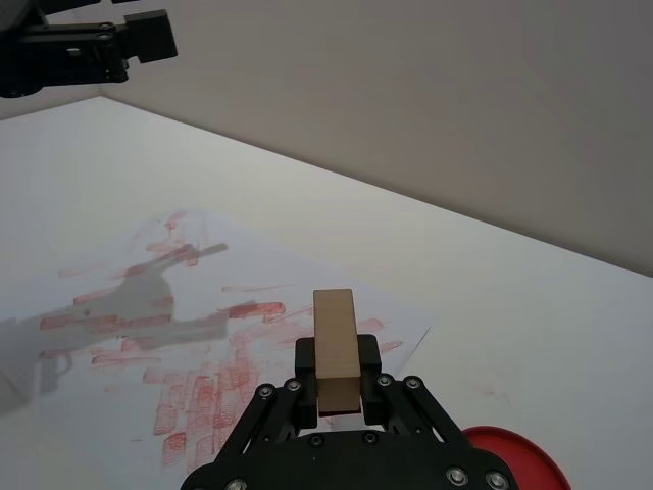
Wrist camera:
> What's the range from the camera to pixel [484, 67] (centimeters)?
approximately 35.5 cm
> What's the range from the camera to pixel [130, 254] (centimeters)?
approximately 35.1 cm
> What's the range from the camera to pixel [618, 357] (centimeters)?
approximately 26.2 cm
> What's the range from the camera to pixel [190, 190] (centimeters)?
approximately 44.2 cm
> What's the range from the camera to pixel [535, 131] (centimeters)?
approximately 35.2 cm
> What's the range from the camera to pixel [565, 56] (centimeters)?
approximately 31.8 cm
